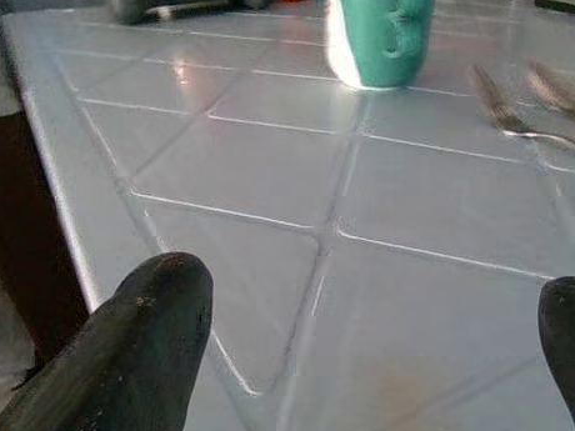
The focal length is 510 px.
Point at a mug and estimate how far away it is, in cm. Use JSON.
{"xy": [379, 19], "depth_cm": 33.7}
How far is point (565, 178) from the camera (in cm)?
26.8
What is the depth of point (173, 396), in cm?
8.1
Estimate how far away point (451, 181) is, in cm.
26.2
